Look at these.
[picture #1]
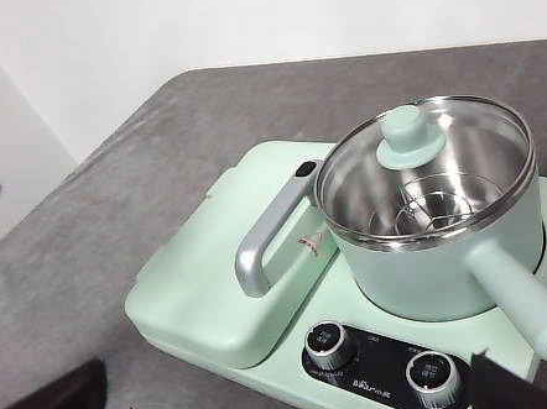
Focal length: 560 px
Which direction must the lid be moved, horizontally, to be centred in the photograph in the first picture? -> Left
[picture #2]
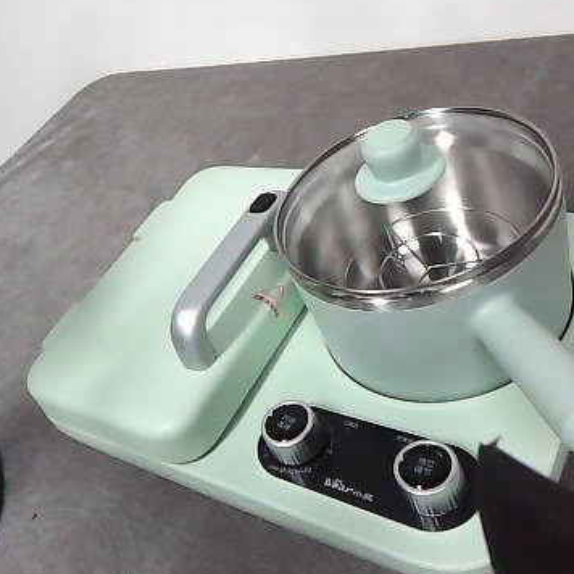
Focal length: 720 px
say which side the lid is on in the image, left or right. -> Right
